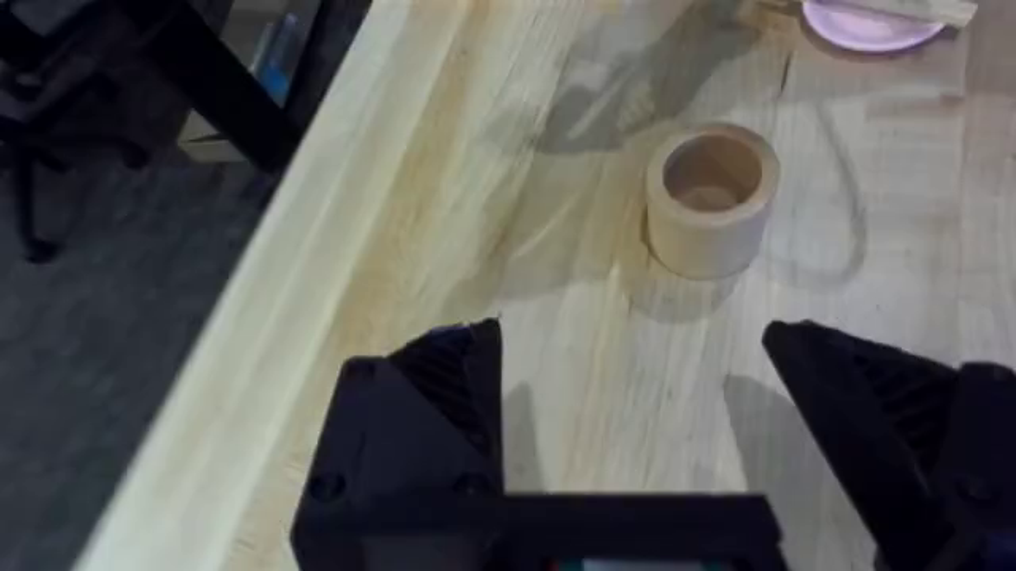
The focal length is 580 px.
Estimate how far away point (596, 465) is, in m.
0.281
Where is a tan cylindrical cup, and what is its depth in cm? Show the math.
Position in the image: (715, 167)
Edges: (712, 124), (712, 278)
Apparent span = 278 - 124 = 154 px
True span ≈ 7.7 cm
Depth = focal length * true span / apparent span = 580 * 7.7 / 154 = 29.0 cm
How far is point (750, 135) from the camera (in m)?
0.271
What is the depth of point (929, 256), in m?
0.283
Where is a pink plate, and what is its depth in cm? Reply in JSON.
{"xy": [869, 32], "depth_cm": 33.5}
